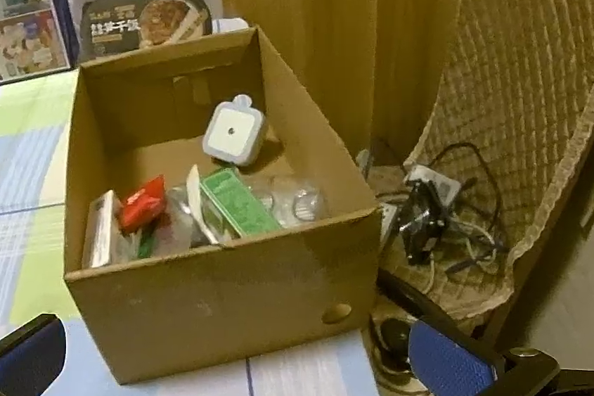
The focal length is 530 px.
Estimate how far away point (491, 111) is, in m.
0.835
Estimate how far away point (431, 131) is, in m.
1.054
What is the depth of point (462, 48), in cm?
89.7
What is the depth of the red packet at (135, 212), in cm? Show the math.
True size ≈ 5.1 cm
Edge pixels: (119, 226), (164, 189)
Apparent size = √((164 - 119)² + (226 - 189)²) = 58 px
Depth = focal length · true size / apparent size = 530 · 5.1 / 58 = 46.6 cm
